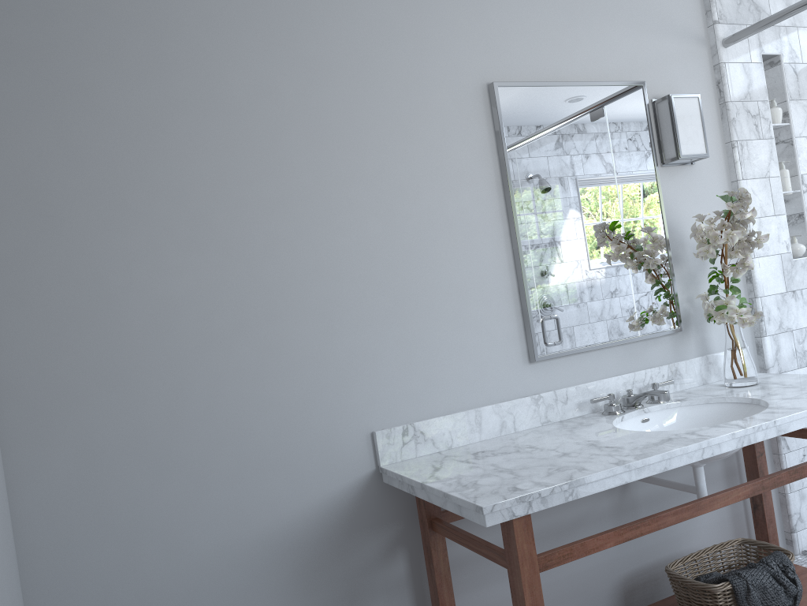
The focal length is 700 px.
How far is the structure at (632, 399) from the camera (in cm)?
249.1
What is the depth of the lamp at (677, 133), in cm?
273.5
